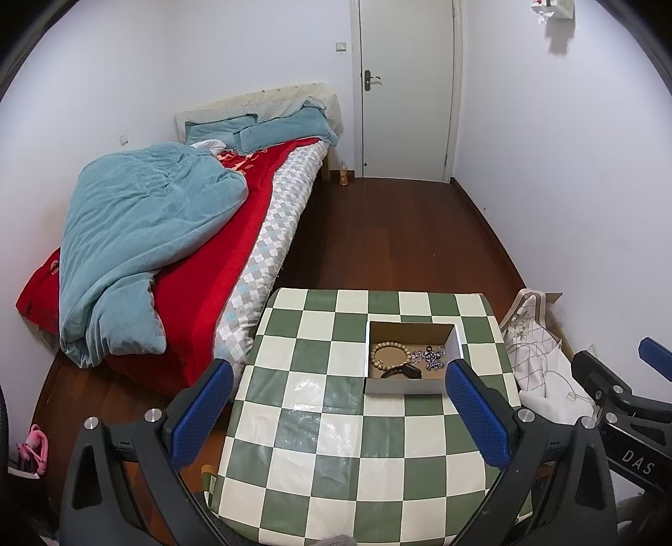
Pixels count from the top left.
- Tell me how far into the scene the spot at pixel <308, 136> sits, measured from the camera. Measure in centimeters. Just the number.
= 169.5
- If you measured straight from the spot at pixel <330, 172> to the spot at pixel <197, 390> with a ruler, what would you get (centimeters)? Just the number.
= 246.6
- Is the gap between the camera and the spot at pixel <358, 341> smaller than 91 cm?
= yes
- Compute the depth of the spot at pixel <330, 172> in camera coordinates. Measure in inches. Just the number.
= 90.1
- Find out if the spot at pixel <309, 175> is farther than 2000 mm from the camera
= no
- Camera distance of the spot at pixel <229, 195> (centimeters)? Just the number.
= 83.5
